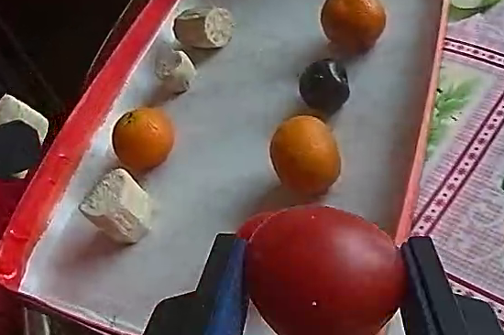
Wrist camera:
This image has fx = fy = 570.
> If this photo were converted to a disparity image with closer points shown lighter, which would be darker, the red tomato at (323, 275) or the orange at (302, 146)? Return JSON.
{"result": "the orange"}
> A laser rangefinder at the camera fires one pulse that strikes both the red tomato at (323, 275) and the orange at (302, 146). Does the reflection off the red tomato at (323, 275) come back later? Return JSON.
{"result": "no"}
